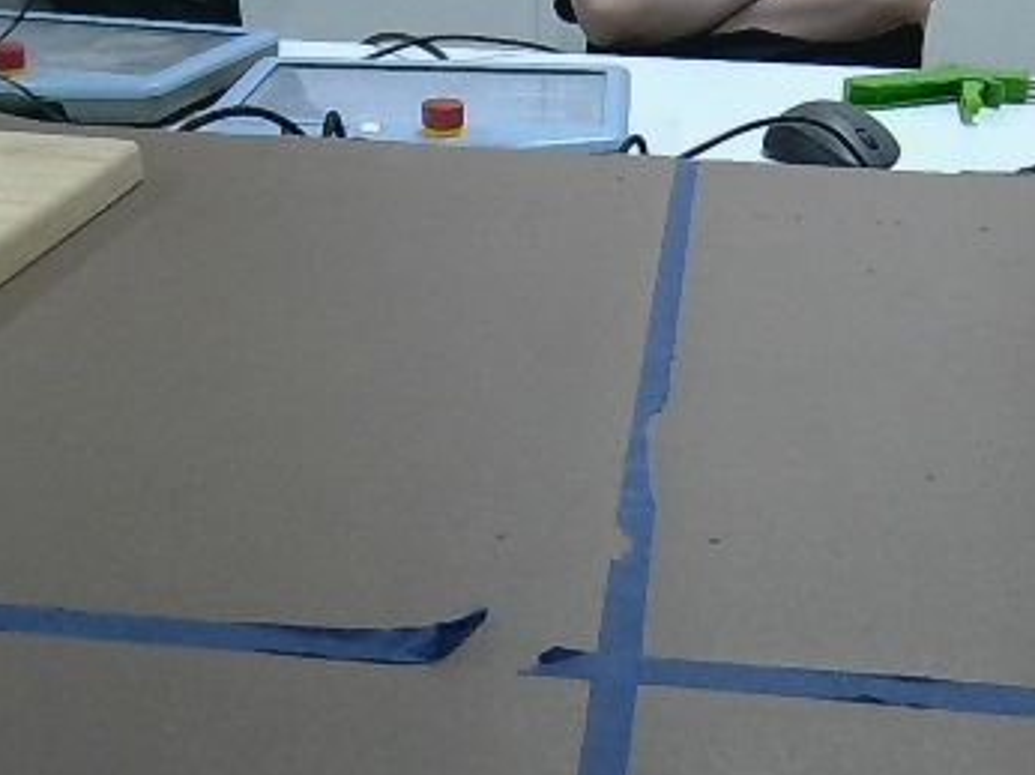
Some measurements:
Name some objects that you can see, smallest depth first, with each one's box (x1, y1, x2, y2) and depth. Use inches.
- emergency stop button: [422, 96, 464, 141], 36.3 in
- black computer mouse: [763, 99, 900, 168], 39.0 in
- blue framed tablet: [200, 57, 631, 153], 40.0 in
- green grabber tool: [844, 66, 1032, 123], 44.9 in

